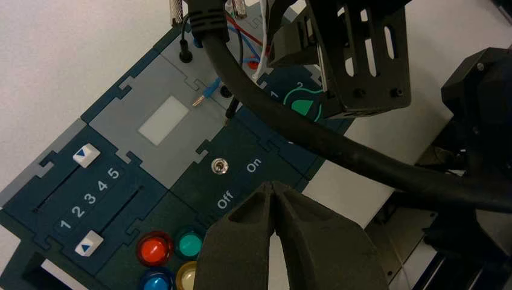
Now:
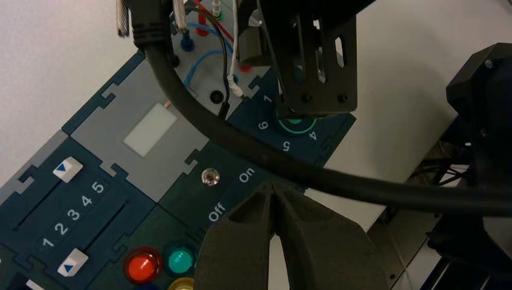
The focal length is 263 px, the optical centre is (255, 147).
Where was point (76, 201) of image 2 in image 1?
[93, 186]
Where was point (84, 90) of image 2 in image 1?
[98, 84]
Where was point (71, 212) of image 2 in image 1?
[88, 196]
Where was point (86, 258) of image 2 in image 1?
[101, 239]
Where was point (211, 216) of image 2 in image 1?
[220, 203]
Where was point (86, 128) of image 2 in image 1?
[103, 117]
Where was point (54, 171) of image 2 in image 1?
[74, 156]
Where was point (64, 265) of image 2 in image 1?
[82, 245]
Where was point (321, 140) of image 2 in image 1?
hidden
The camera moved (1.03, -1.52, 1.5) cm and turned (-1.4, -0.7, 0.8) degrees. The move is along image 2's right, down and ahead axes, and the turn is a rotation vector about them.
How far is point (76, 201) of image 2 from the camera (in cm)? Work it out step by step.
In image 1: (93, 186)
Lens distortion: small
Without the rotation = (93, 186) rotated by (1.4, 0.7, -0.8) degrees = (98, 181)
Parallax in x = 98 − 76 = 22 px
Pixels from centre = 98 − 255 = -157 px
Depth = (focal length × move right − pixels from centre × move ahead) / parallax = (263 × 1.03 − (-157) × 1.5) / 22 = (270.89 − (-235.5)) / 22 = 506.39 / 22 = 23.0 cm
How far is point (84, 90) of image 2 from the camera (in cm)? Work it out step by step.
In image 1: (98, 84)
Lens distortion: small
Without the rotation = (98, 84) rotated by (1.4, 0.7, -0.8) degrees = (100, 80)
Parallax in x = 100 − 84 = 16 px
Pixels from centre = 100 − 255 = -155 px
Depth = (focal length × move right − pixels from centre × move ahead) / parallax = (263 × 1.03 − (-155) × 1.5) / 16 = (270.89 − (-232.5)) / 16 = 503.39 / 16 = 31.5 cm
